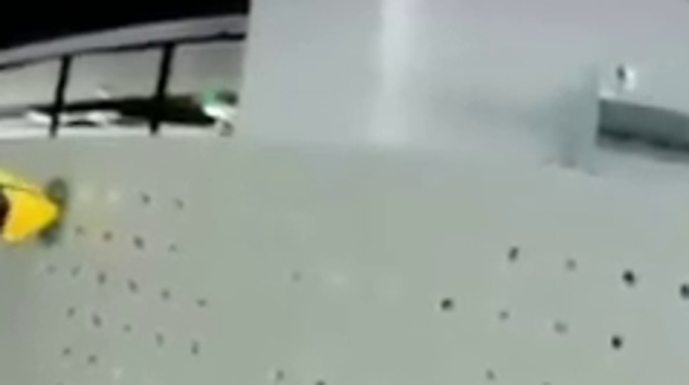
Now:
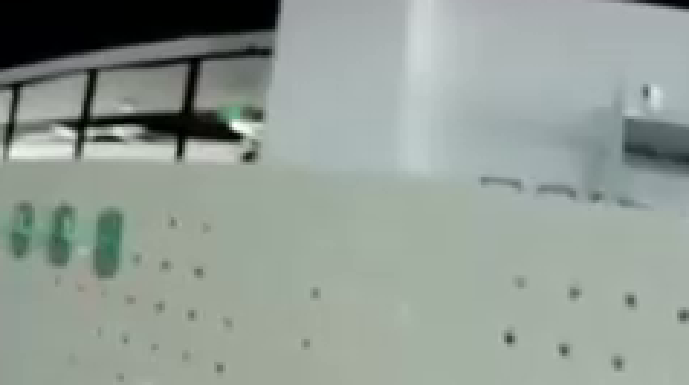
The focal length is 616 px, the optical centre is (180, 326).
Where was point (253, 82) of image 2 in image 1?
[227, 66]
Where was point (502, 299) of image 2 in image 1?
[492, 275]
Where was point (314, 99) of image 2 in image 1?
[287, 82]
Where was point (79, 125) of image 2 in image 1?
[53, 111]
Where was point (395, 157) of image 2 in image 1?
[370, 141]
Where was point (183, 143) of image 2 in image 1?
[157, 127]
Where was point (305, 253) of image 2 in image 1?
[282, 230]
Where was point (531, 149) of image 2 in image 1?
[507, 132]
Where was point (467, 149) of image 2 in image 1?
[442, 132]
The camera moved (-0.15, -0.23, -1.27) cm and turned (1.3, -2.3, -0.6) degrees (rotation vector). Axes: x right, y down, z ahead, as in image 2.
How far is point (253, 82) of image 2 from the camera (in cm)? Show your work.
In image 1: (227, 66)
Lens distortion: too large to triangulate
Estimated depth ≈ 377.7 cm
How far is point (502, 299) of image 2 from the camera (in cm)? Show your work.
In image 1: (492, 275)
Lens distortion: too large to triangulate
Estimated depth ≈ 24.4 cm
